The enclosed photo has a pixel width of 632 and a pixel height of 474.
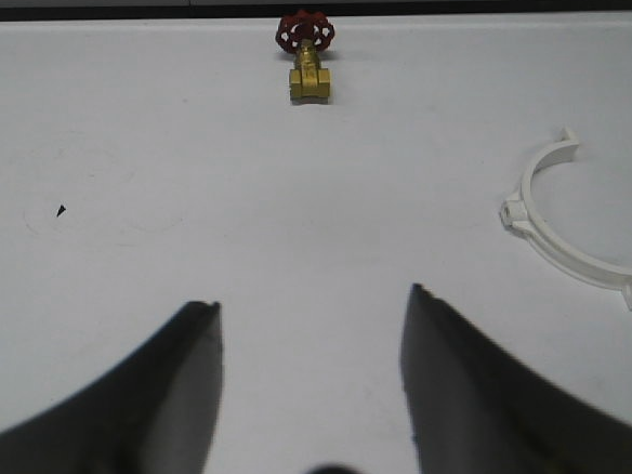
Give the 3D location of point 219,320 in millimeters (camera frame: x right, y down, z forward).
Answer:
(-22, 19, 119)

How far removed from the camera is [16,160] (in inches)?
15.94

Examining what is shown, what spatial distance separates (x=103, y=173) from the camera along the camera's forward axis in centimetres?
40.1

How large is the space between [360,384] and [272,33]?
34.8 cm

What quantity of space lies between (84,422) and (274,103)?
40.6 cm

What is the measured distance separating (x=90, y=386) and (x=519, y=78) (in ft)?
1.586

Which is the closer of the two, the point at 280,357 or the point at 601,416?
the point at 601,416

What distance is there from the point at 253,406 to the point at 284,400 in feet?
0.058

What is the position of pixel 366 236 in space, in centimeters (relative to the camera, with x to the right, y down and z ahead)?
(3.6, 0.0, 37.9)

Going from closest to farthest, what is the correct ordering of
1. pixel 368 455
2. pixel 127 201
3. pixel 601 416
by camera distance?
pixel 601 416
pixel 368 455
pixel 127 201

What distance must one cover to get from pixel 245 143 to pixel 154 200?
0.086 meters

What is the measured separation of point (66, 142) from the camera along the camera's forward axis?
1.369ft

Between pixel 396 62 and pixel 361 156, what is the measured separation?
125 millimetres

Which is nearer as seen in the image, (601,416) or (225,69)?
(601,416)

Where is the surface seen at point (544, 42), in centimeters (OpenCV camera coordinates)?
(22.1, -18.7, 50.9)

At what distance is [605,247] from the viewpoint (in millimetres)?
382

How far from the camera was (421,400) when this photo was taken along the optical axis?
0.106m

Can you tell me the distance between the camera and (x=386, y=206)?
1.294 feet

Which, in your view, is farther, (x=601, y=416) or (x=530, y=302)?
(x=530, y=302)

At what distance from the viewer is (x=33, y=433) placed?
0.069 meters

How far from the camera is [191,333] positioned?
0.100 meters

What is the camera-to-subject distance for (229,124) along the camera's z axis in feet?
1.428

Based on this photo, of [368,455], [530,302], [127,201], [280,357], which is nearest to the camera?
[368,455]
